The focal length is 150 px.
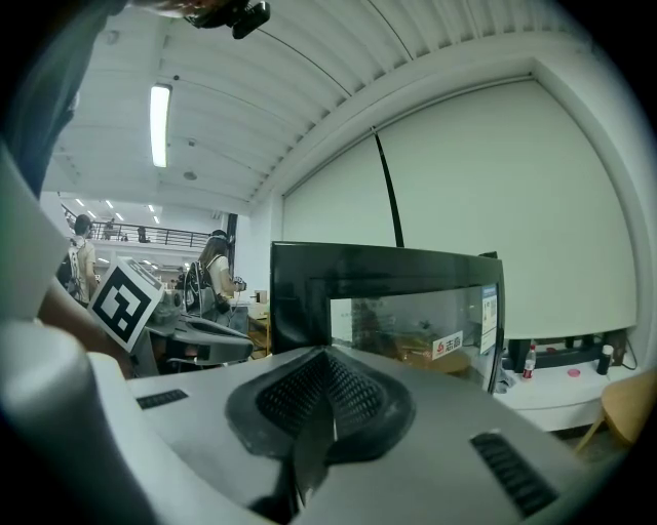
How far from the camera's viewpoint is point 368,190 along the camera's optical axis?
1.332 m

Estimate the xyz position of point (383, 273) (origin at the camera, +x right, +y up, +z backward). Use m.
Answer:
(0.043, -0.005, -0.119)

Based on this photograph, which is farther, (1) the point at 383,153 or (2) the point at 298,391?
(1) the point at 383,153

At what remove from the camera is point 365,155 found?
1.357m

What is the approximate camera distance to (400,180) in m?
1.135

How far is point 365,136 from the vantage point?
1.337 metres

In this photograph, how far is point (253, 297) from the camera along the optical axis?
2.352 m

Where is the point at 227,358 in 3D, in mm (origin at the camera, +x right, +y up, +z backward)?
(-118, -107, -147)

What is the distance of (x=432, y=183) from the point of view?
0.954m

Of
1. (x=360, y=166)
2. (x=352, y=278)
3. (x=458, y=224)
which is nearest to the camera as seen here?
(x=352, y=278)

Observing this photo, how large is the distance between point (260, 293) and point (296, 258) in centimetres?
238.9

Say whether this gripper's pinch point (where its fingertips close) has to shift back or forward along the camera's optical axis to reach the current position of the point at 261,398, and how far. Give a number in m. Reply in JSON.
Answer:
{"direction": "back", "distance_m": 0.054}

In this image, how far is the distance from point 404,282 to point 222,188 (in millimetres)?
3339

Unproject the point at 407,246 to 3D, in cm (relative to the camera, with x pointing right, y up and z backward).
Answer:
(60.0, 15.9, -111.3)

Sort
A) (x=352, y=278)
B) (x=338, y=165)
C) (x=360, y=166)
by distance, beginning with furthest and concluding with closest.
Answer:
(x=338, y=165) > (x=360, y=166) > (x=352, y=278)

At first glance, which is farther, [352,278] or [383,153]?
[383,153]

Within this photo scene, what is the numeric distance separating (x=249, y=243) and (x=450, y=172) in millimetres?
3139

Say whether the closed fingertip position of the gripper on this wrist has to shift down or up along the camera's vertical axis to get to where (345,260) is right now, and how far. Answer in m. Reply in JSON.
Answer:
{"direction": "up", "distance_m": 0.058}

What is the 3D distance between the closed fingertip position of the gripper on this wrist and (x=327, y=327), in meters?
0.011

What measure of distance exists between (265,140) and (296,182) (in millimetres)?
716

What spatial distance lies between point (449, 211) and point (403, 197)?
0.374 m

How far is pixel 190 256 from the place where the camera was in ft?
17.965

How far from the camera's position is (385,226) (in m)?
1.208

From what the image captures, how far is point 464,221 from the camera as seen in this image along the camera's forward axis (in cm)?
81.1

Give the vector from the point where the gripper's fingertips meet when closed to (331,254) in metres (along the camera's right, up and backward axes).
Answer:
(0.009, 0.062, -0.008)

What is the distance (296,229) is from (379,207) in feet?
3.984
